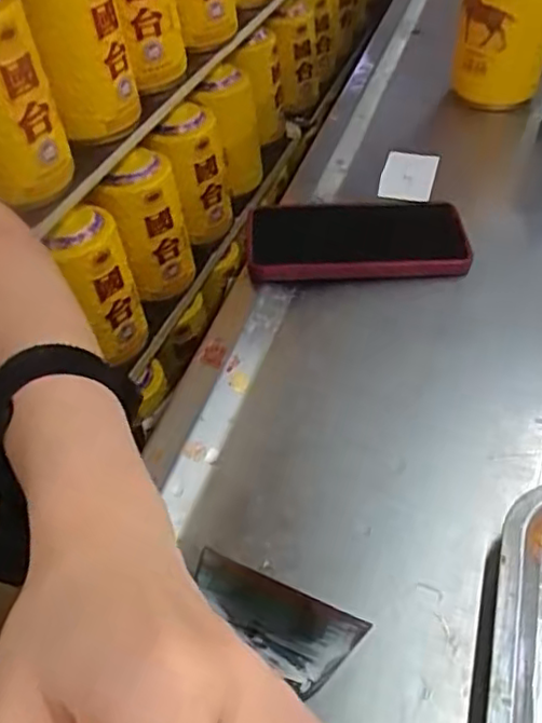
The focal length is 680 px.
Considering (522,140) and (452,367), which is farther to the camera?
(522,140)

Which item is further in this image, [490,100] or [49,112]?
[490,100]

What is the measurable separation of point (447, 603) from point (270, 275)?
0.251 metres

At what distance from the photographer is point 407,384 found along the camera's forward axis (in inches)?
16.65

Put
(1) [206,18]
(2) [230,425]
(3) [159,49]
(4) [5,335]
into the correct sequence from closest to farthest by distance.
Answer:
1. (4) [5,335]
2. (2) [230,425]
3. (3) [159,49]
4. (1) [206,18]

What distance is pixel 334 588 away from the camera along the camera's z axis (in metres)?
0.349

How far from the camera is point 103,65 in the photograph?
585mm

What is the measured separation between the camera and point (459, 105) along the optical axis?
703 mm

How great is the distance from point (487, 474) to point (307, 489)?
10.1cm

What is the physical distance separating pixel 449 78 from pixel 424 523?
1.658ft

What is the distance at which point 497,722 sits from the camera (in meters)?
0.288

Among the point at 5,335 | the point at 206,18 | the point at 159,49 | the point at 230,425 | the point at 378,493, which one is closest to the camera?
the point at 5,335

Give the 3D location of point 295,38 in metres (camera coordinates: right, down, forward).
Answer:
(0.036, -0.477, 0.978)

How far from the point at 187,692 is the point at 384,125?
78.8 cm

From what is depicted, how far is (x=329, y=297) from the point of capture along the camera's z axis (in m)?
0.481

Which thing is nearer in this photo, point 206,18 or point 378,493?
point 378,493

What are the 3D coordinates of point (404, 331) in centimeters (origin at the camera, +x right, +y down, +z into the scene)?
(8.8, -2.0, 45.1)

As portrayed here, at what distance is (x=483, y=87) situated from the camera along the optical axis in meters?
0.658

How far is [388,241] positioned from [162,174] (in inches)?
10.58

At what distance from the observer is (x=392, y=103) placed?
805 millimetres

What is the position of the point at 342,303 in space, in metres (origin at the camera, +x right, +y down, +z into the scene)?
(0.050, -0.041, 0.475)

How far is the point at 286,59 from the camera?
1002mm

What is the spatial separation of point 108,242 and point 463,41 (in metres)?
0.385
